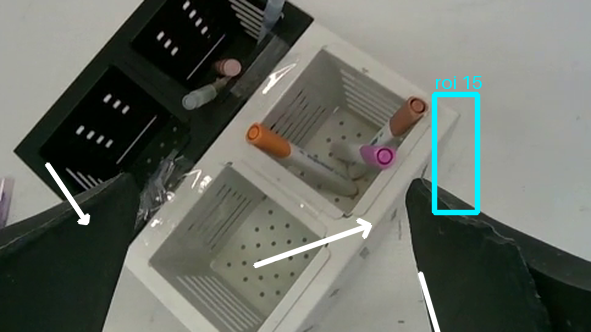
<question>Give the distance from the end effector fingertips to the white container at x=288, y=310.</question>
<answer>13.0 cm</answer>
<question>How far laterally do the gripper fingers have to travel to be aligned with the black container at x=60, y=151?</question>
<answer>Left 15.2 cm</answer>
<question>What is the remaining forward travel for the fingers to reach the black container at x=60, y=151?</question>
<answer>11.5 cm</answer>
